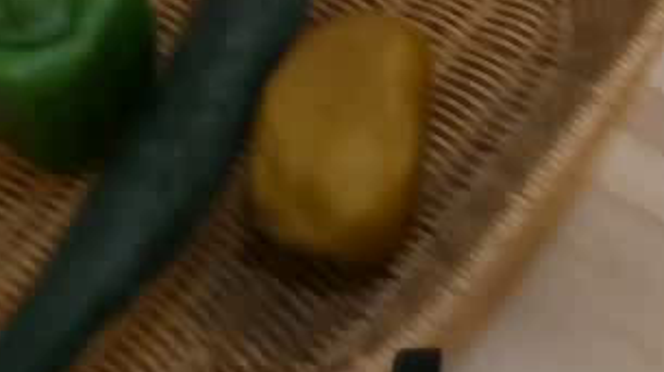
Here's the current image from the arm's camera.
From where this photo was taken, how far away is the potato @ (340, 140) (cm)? 41.8 centimeters, roughly.
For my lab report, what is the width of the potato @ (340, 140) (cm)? Something like 5.6 centimeters.
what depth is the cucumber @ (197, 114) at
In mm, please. The cucumber @ (197, 114) sits about 425 millimeters away.
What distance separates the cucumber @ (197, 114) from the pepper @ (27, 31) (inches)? approx 2.4 inches
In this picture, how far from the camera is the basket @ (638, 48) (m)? It's about 0.407 meters away.
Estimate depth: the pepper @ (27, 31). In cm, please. About 42.6 centimeters.
